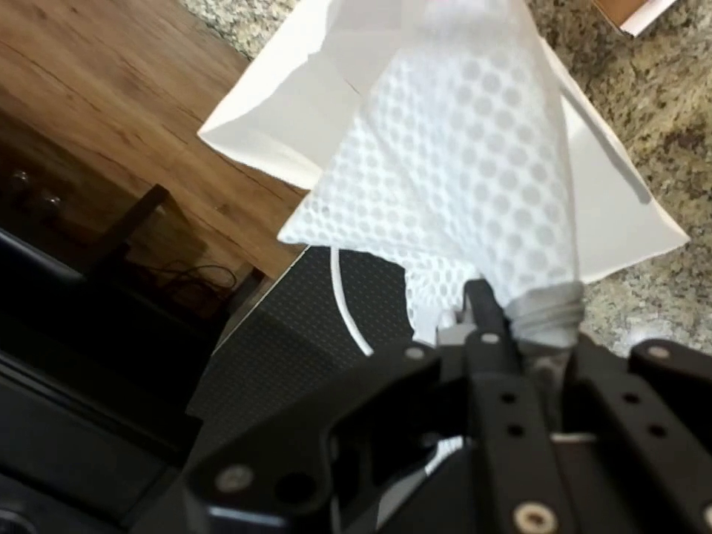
The range from the camera to the cloth at (483,156) is 13.7 centimeters.
The surface at (14,30) is at a depth of 142.7 centimeters.
Ranking the surface at (601,96) and the surface at (6,82) by depth, the farther comes out as the surface at (6,82).
Measured in 3D, the distance from the surface at (228,358) to the cloth at (483,156) is 181.4 centimeters.
The surface at (681,437) sits 8.3 centimeters from the camera.
The distance between the camera and the surface at (162,219) comes out to 164.3 centimeters.
The surface at (228,358) is more remote from the camera than the surface at (486,55) by 172.5 centimeters.
